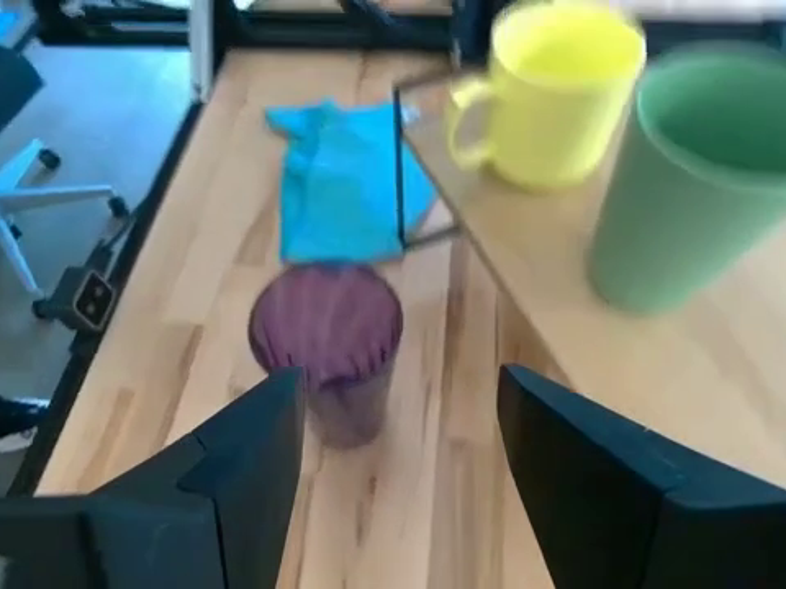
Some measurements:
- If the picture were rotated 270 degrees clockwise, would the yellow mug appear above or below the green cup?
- below
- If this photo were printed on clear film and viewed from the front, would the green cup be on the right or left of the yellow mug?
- right
